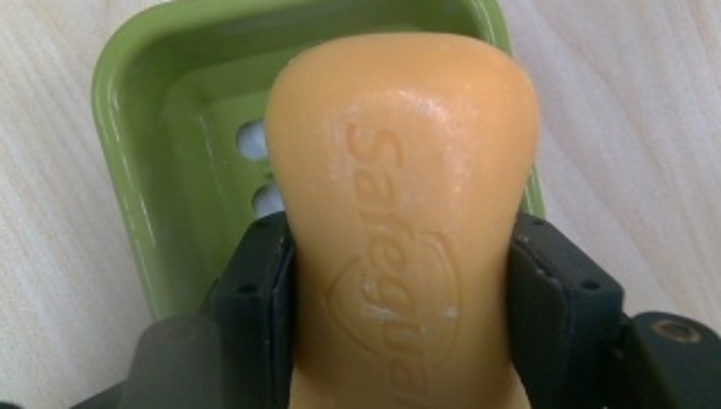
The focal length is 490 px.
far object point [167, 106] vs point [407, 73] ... point [167, 106]
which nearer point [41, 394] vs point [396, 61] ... point [396, 61]
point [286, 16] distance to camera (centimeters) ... 11.1
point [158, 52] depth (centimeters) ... 10.6
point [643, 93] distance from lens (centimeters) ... 15.1
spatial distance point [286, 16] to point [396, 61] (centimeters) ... 4.7
